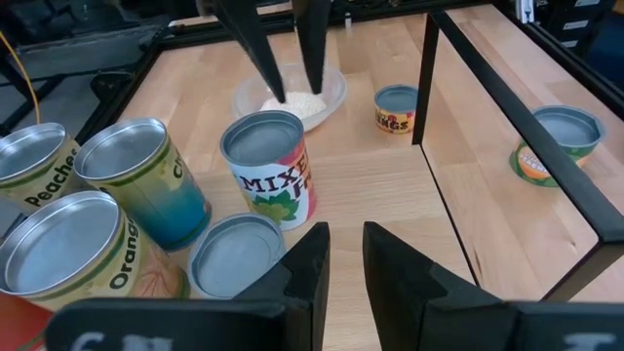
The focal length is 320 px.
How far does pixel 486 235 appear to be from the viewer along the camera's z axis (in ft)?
0.986

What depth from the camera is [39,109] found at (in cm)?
246.3

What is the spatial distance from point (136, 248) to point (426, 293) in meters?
0.192

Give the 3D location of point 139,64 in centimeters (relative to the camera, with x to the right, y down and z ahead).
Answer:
(-34.9, -22.7, 62.5)

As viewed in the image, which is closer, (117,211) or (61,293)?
(61,293)

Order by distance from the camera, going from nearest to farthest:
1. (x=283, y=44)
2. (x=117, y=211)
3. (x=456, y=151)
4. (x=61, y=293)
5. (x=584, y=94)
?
(x=61, y=293) < (x=117, y=211) < (x=456, y=151) < (x=584, y=94) < (x=283, y=44)

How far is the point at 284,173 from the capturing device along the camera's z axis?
0.775 ft

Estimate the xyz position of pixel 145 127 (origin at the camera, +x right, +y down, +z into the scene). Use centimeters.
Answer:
(-13.6, -4.1, 25.2)

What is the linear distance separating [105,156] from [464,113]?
1.350ft

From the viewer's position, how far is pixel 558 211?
1.007ft

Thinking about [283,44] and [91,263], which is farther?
[283,44]

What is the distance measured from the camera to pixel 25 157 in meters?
0.249

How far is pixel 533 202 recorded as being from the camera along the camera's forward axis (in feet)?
1.041

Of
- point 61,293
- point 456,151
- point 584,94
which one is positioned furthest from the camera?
point 584,94

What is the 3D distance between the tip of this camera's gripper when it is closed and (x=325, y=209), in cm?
18.3

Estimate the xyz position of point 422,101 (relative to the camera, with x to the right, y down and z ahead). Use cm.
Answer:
(10.1, -7.2, 29.6)

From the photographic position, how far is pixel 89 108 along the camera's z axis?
7.798 ft

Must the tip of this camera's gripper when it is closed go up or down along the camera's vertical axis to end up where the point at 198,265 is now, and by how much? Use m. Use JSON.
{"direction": "down", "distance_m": 0.040}

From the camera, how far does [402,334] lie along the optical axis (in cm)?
7.0

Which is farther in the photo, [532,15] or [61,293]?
[532,15]

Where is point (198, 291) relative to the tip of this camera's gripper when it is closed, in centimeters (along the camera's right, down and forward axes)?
(-8.1, 5.0, 8.3)

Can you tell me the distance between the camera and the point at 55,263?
0.574 feet

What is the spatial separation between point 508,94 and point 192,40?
70.0 centimetres

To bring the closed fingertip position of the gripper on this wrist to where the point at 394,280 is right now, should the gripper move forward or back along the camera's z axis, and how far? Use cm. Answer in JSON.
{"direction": "back", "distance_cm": 3.6}

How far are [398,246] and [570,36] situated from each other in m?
0.860

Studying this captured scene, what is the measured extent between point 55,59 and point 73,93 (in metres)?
0.796

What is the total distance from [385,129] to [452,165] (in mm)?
98
